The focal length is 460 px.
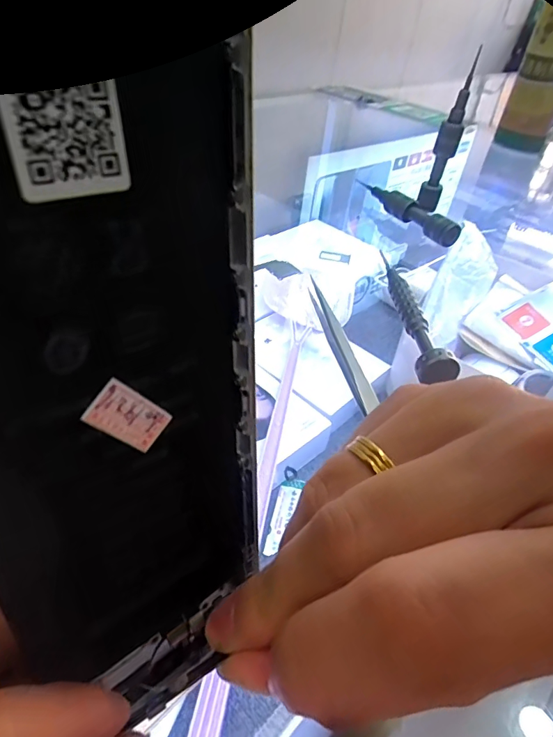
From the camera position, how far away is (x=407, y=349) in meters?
0.553

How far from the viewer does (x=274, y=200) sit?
1727mm

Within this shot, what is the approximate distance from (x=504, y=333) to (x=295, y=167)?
1.321 m

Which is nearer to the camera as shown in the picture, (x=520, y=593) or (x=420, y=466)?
(x=520, y=593)

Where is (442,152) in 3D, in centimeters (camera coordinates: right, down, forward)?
(12.9, -16.7, 35.4)

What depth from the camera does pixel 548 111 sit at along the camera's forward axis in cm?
49.7

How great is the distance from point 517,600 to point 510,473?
22mm

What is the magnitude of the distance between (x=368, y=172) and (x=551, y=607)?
8.631 ft

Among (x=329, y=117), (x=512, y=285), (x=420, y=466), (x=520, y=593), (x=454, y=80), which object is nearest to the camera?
(x=520, y=593)

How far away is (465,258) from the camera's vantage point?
1.873ft

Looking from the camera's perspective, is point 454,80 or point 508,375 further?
point 454,80

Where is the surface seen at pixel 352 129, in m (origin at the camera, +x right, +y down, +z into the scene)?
(0.138, -0.431, 0.826)

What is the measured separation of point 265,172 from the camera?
1.679 metres

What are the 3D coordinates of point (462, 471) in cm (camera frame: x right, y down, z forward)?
(3.4, 1.9, 8.4)

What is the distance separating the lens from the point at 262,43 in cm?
206.8

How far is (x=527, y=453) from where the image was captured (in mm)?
82

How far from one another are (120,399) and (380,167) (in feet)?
8.607

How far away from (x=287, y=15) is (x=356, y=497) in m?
2.418

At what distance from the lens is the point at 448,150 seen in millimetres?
352

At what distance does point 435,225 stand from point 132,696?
318 mm

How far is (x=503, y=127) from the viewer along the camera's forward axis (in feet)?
1.831

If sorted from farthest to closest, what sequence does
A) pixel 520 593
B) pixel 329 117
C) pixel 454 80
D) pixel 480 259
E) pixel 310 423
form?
pixel 454 80
pixel 329 117
pixel 480 259
pixel 310 423
pixel 520 593

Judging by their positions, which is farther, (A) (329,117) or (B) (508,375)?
(A) (329,117)
